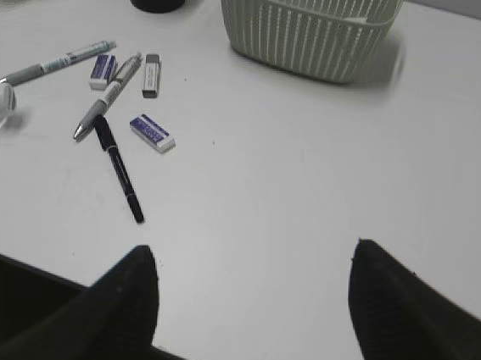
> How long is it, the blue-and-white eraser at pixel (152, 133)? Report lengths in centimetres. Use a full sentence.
The length of the blue-and-white eraser at pixel (152, 133) is about 4.9 cm.
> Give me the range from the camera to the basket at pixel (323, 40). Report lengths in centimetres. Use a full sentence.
Relative to the camera, the basket at pixel (323, 40) sits at a depth of 44.9 cm.
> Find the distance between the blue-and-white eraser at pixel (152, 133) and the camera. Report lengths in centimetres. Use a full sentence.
The camera is separated from the blue-and-white eraser at pixel (152, 133) by 42.3 cm.
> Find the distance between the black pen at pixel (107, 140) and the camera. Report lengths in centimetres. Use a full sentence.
From where the picture was taken, the black pen at pixel (107, 140) is about 41.6 cm away.
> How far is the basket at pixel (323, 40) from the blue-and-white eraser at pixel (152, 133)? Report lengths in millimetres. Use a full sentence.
distance from the basket at pixel (323, 40) to the blue-and-white eraser at pixel (152, 133) is roughly 207 mm
